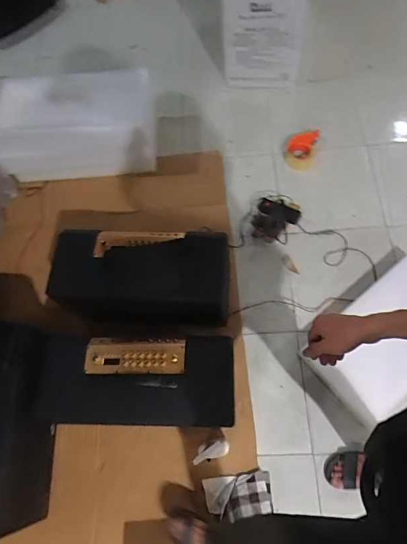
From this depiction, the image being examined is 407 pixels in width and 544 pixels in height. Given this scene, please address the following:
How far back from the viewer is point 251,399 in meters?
1.302

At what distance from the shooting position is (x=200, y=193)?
61.69 inches

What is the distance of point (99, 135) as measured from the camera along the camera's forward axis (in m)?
1.349

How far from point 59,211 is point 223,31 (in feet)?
3.235

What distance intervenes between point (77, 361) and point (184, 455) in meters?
0.484

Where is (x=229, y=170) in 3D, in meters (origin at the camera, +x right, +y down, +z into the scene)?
(0.103, -0.410, 1.559)

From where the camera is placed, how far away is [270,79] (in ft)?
5.568

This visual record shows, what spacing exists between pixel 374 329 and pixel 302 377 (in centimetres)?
80.5

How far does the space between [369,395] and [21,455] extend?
1.262 m

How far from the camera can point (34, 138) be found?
1.356 m

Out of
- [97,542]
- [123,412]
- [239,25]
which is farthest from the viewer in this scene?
[239,25]

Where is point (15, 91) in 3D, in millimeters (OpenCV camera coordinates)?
(-711, -684, 1446)

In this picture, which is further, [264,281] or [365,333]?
[264,281]

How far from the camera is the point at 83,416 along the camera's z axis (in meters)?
1.025

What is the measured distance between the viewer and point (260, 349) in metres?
1.356

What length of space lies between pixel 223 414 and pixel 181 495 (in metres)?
0.359

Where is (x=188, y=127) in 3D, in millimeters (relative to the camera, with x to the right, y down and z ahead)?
(-66, -627, 1682)

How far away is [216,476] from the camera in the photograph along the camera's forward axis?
1.211 meters

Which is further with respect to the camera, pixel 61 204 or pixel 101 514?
pixel 61 204

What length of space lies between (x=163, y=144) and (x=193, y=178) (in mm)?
272

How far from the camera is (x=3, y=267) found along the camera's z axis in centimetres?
151.9

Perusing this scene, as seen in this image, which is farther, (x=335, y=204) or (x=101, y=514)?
(x=335, y=204)

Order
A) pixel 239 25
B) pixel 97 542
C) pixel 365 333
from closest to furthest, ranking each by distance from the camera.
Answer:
pixel 365 333, pixel 97 542, pixel 239 25
